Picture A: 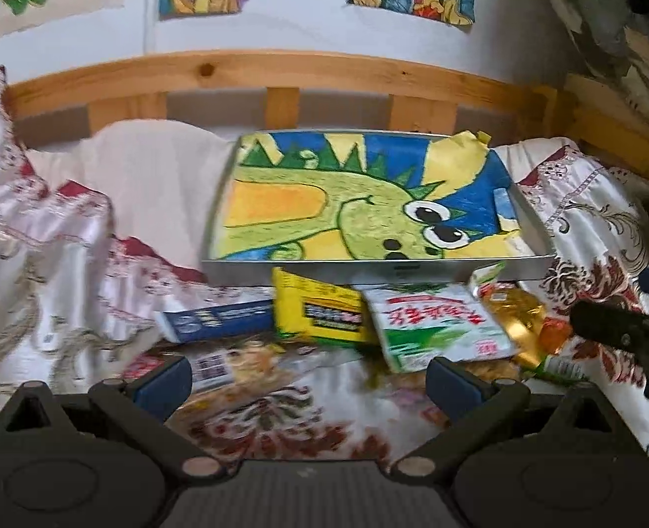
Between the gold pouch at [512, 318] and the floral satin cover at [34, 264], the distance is 0.396 m.
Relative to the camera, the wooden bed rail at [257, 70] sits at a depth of 0.441 m.
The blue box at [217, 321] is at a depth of 0.244 m.
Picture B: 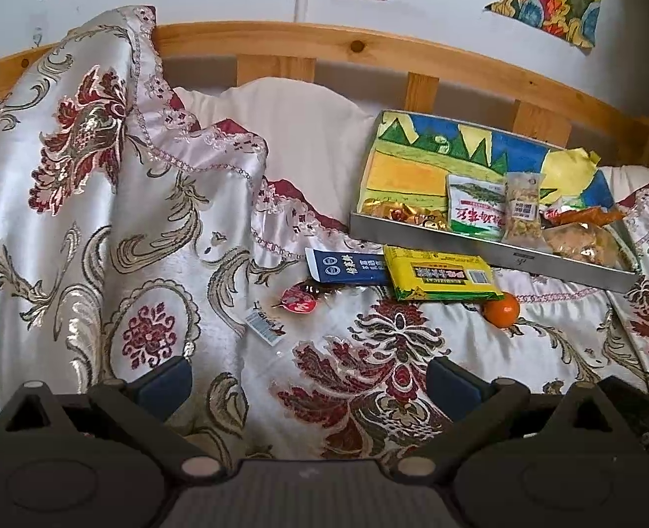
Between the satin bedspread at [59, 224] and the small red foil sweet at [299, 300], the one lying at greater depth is the small red foil sweet.
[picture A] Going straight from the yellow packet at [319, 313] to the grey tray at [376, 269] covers 0.080 m.
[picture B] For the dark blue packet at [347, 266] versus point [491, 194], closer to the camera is the dark blue packet at [347, 266].
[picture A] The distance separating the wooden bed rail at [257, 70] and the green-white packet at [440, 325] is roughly 0.398 m.
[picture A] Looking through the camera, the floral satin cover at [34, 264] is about 0.244 m away.
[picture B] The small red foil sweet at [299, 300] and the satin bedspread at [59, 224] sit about 0.188 m from each other.
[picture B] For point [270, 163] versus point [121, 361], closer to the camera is point [121, 361].
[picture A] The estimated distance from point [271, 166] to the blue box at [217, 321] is 0.280 m.
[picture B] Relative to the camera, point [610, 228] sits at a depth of 0.348 m.
